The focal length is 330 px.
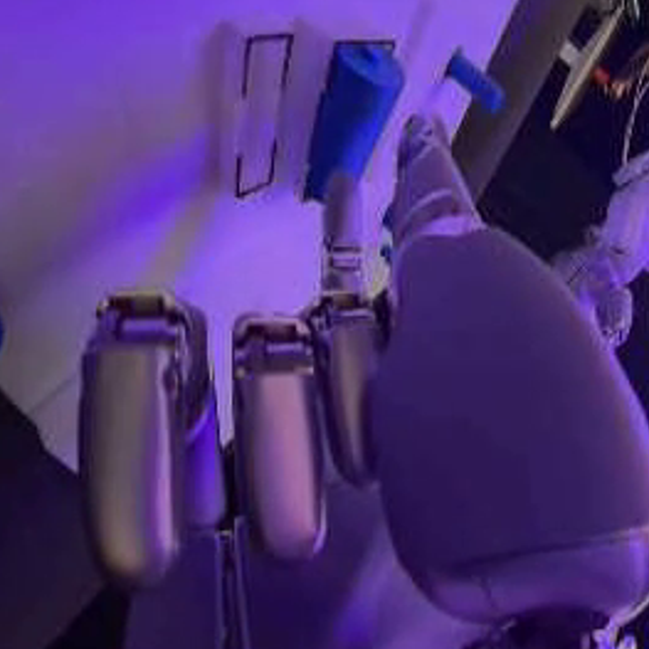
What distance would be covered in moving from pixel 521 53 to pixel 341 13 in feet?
1.137

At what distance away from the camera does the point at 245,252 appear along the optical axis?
0.620 ft

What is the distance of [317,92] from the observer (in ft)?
0.404

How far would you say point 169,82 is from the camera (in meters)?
0.095

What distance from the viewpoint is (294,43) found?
10.2 cm

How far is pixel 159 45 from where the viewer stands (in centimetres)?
8.4

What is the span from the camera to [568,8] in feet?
1.054

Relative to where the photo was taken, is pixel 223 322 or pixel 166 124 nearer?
pixel 166 124

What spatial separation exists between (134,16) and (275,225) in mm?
126

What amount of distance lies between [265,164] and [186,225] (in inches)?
1.64

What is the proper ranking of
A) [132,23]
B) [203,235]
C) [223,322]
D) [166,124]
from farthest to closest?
1. [223,322]
2. [203,235]
3. [166,124]
4. [132,23]

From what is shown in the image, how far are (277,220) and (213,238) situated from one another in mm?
44

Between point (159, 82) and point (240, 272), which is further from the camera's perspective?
point (240, 272)

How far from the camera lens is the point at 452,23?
6.82 inches

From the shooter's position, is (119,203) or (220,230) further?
(220,230)

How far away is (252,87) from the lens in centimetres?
10.6

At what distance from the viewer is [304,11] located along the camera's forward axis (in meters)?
0.109

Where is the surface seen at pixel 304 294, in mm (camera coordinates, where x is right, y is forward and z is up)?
(-17, 285, 20)

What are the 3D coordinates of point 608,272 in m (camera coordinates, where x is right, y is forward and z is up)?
(0.310, 0.276, 0.040)

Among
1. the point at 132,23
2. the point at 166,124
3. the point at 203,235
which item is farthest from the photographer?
the point at 203,235

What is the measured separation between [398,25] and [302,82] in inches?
3.07

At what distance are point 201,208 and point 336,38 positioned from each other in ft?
0.267

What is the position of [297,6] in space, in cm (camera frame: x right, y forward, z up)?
(-1.6, 10.5, 9.6)
